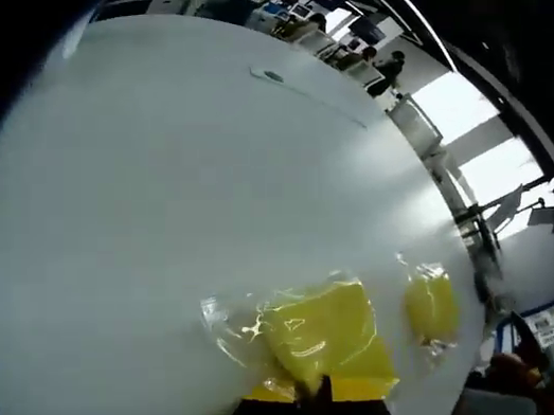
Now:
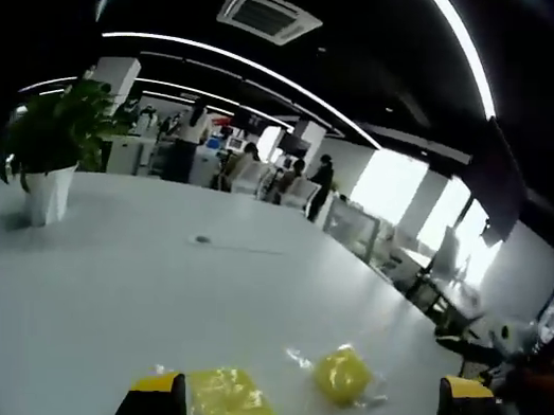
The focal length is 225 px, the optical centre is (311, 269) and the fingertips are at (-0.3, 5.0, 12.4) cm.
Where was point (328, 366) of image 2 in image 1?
[425, 288]
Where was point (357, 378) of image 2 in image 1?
[448, 313]
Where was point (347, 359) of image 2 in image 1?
[443, 287]
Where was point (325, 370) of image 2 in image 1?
[422, 291]
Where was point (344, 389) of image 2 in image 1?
[439, 322]
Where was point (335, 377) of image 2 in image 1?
[433, 304]
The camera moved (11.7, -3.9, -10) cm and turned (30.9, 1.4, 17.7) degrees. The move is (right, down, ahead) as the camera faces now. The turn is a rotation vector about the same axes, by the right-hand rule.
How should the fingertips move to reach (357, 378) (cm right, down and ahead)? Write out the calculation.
Same point in image 1: (448, 313)
Lens distortion: too large to triangulate
Depth by eye ≈ 27.9 cm
Right of the camera ≈ 6.3 cm
Down from the camera ≈ 15.0 cm
Offset = (right, down, depth) - fingertips = (6.3, 15.0, 27.9) - (-0.3, 5.0, 12.4) = (6.6, 10.0, 15.5) cm
If I closed now, would that point be between the fingertips? no
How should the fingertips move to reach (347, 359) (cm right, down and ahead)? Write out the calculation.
Same point in image 1: (443, 287)
Lens distortion: too large to triangulate
Depth by eye ≈ 29.6 cm
Right of the camera ≈ 5.1 cm
Down from the camera ≈ 12.6 cm
Offset = (right, down, depth) - fingertips = (5.1, 12.6, 29.6) - (-0.3, 5.0, 12.4) = (5.4, 7.6, 17.2) cm
If I closed now, would that point be between the fingertips? no
